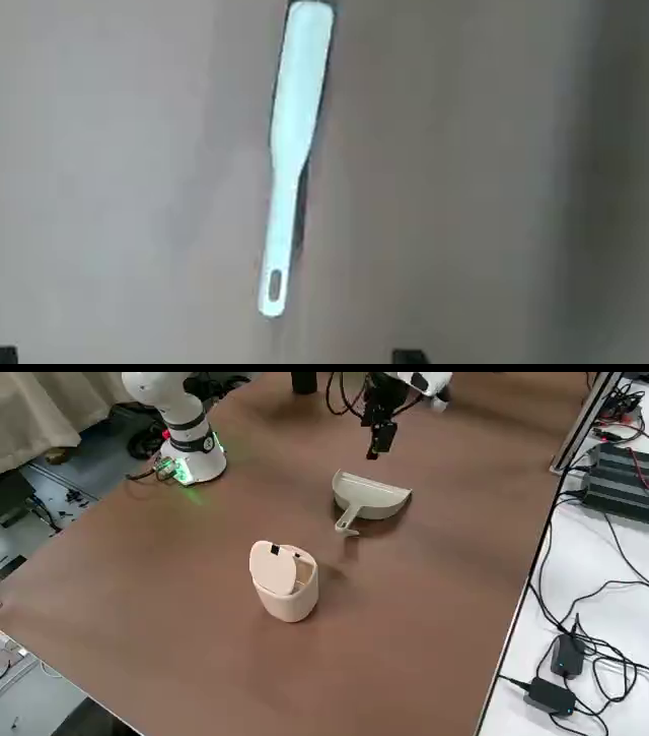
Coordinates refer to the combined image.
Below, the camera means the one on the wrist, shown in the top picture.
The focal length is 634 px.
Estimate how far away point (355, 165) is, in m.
0.610
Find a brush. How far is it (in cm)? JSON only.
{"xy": [290, 147], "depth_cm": 55.2}
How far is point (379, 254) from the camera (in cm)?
63.1
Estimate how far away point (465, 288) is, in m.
0.639
